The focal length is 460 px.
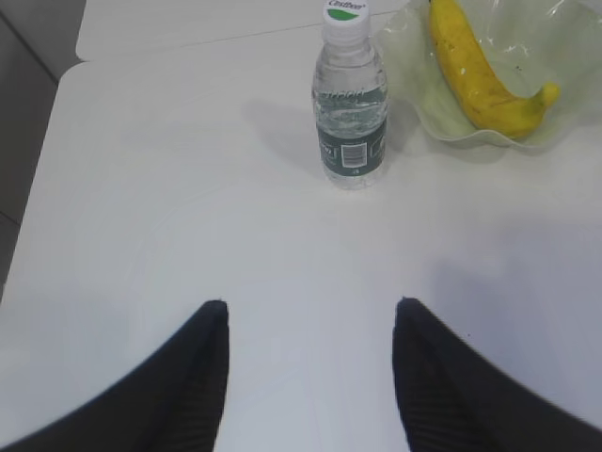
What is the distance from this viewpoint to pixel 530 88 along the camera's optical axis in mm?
458

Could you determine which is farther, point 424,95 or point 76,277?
point 424,95

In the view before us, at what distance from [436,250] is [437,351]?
0.308 meters

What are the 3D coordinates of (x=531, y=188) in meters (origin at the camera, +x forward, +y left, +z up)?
(0.403, -0.199, 0.019)

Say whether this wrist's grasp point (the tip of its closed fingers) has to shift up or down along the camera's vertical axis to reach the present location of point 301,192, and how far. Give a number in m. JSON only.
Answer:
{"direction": "up", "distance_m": 0.049}

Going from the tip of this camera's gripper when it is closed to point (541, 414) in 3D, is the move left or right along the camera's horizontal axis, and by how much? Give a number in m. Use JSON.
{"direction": "right", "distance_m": 0.034}

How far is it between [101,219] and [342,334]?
0.258 metres

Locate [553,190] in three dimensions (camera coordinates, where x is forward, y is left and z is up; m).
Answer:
(0.399, -0.215, 0.017)

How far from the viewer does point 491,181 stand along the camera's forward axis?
412 millimetres

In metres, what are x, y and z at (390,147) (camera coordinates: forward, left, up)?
(0.446, -0.086, 0.061)

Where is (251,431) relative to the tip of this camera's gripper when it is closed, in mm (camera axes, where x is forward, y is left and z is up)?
(214, 38, -127)

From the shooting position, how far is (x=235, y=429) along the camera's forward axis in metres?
0.337

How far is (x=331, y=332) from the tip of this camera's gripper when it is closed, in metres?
0.251

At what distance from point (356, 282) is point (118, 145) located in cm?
29.5

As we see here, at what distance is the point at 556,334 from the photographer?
339 mm

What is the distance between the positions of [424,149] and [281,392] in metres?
0.252

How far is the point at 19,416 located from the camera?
0.364m

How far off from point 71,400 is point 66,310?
0.257ft

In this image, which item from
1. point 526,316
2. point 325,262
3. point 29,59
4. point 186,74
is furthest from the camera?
point 29,59

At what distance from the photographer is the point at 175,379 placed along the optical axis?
0.266 ft

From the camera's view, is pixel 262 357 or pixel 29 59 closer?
pixel 262 357

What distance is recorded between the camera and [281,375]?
0.352 meters

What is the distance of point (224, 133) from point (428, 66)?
0.731 feet

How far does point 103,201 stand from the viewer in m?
0.461

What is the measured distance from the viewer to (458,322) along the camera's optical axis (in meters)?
0.353

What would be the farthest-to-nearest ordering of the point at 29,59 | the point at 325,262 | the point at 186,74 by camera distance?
the point at 29,59
the point at 186,74
the point at 325,262

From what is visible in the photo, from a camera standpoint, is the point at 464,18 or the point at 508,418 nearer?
the point at 508,418
